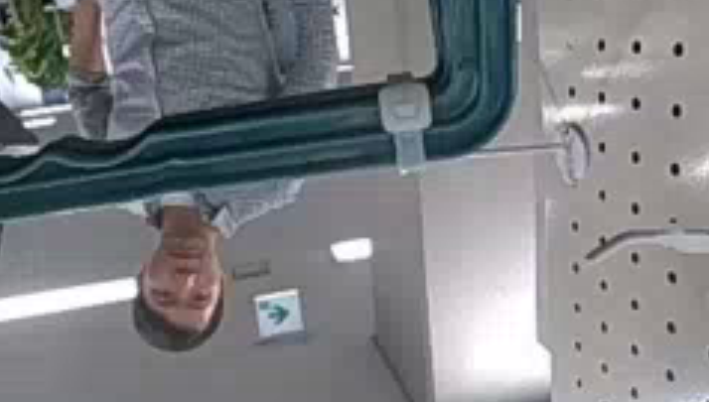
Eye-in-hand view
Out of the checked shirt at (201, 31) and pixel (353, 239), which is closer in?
checked shirt at (201, 31)
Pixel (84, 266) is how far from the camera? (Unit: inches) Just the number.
138.6
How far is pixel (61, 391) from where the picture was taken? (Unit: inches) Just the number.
114.6
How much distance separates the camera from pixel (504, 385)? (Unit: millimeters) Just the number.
2673
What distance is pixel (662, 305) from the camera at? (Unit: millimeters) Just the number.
357
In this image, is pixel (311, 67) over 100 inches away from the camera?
nope
